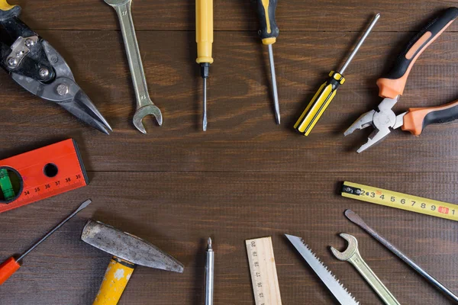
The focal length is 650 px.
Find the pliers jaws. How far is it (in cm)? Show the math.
Position in the image: (378, 122)
Edge pixels: (356, 151), (399, 97)
Size in pixels = sqrt((399 - 356)^2 + (151 - 97)^2) = 69 px
True size ≈ 6.7 cm
Depth = focal length * true size / size in pixels = 650 * 6.7 / 69 = 63.1 cm
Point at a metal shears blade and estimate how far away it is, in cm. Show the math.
Position in the image: (64, 91)
Edge pixels: (12, 72), (109, 131)
Size in pixels = sqrt((109 - 12)^2 + (131 - 72)^2) = 114 px
True size ≈ 11.0 cm
Depth = focal length * true size / size in pixels = 650 * 11.0 / 114 = 62.7 cm
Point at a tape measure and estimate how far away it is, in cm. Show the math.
Position in the image: (401, 201)
Edge pixels: (343, 187), (457, 213)
Size in pixels = sqrt((457 - 343)^2 + (213 - 187)^2) = 117 px
True size ≈ 11.7 cm
Depth = focal length * true size / size in pixels = 650 * 11.7 / 117 = 65.0 cm
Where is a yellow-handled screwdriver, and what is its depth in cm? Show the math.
Position in the image: (327, 90)
Edge pixels: (300, 131), (379, 14)
Size in pixels = sqrt((379 - 300)^2 + (131 - 14)^2) = 141 px
True size ≈ 13.9 cm
Depth = focal length * true size / size in pixels = 650 * 13.9 / 141 = 64.1 cm
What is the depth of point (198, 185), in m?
0.655
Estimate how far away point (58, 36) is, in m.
0.649
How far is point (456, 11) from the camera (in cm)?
62.8
